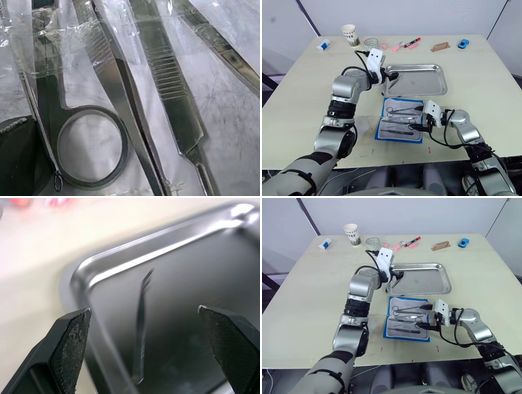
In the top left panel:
How much further from the lens than point x=116, y=162 is point x=74, y=57?
Answer:
My estimate is 0.021 m.
Depth to point x=254, y=135, please.
Answer:
It's about 0.108 m away.
Camera-to-point x=104, y=70 range?
Answer:
It's roughly 0.120 m from the lens.
Point x=245, y=98: more than 0.3 m from the lens or not? Reply YES or NO.
Answer:
NO
Please determine how far apart point x=132, y=134 and point x=104, y=70 are.
Answer:
My estimate is 0.027 m.
Distance from point x=116, y=162 to point x=254, y=135?
Answer:
My estimate is 0.044 m.
Tell me the distance from the camera to point x=132, y=134.
Answer:
The camera is 0.105 m from point x=132, y=134.
